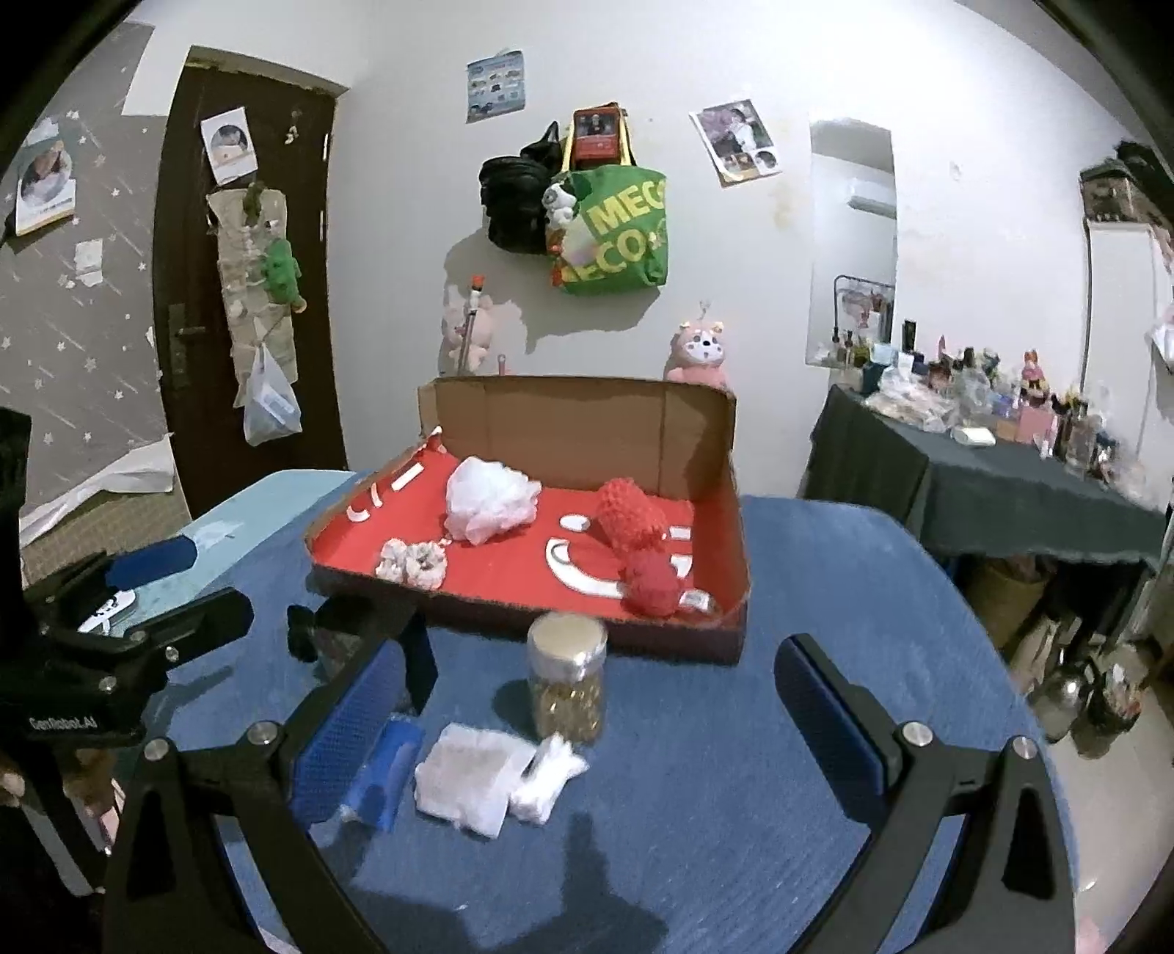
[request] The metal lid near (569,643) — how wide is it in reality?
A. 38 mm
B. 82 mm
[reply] A.
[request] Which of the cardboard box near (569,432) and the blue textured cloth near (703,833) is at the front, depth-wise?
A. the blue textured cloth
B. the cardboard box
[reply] A.
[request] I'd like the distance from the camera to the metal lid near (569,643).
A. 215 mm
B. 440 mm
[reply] A.
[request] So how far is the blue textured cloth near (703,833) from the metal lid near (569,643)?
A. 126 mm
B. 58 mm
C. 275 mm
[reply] A.
